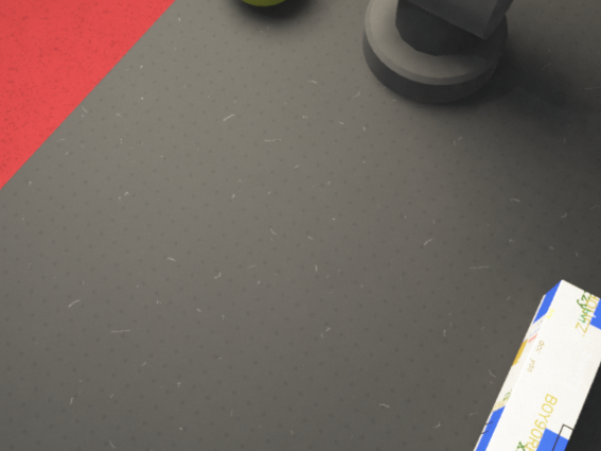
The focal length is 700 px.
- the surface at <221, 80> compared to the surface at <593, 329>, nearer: the surface at <593, 329>
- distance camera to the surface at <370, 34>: 22.7 in
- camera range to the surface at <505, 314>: 20.5 in
